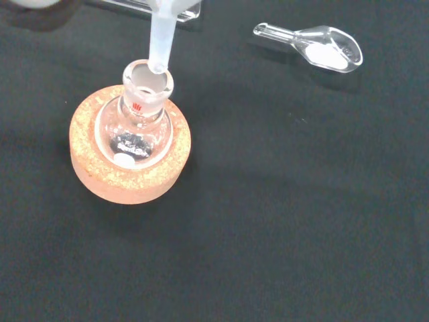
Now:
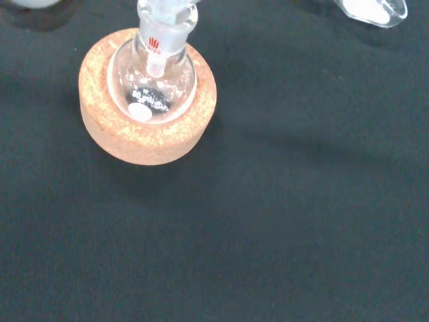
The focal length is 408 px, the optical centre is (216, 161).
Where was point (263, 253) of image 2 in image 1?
[234, 281]
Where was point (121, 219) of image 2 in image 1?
[107, 254]
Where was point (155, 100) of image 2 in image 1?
[136, 148]
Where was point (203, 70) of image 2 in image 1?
[179, 120]
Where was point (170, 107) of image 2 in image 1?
[150, 154]
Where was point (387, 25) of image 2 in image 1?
[345, 71]
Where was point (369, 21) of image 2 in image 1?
[329, 68]
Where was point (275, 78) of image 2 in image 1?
[244, 122]
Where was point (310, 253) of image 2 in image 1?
[276, 279]
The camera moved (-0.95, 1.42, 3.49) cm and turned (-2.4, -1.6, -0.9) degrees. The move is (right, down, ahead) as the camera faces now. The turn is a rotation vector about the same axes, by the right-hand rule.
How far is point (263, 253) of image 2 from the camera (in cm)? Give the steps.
Match in image 1: (234, 281)
Lens distortion: small
Without the rotation = (234, 281) rotated by (2.4, 1.6, 0.9) degrees = (243, 263)
Parallax in x = 243 - 263 = -20 px
Pixels from centre = 243 - 216 = 27 px
Depth = (focal length * move right - pixels from centre * move ahead) / parallax = (408 * (-0.95) - 27 * 3.49) / (-20) = (-387.6 - 94.23) / (-20) = -481.83 / (-20) = 24.1 cm
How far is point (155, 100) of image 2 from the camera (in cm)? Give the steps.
Match in image 1: (136, 148)
Lens distortion: small
Without the rotation = (136, 148) rotated by (2.4, 1.6, 0.9) degrees = (148, 130)
Parallax in y = 130 - 100 = 30 px
Pixels from centre = 130 - 161 = -31 px
Depth = (focal length * move down - pixels from centre * move ahead) / parallax = (408 * 1.42 - (-31) * 3.49) / 30 = (579.36 - (-108.19)) / 30 = 687.55 / 30 = 22.9 cm
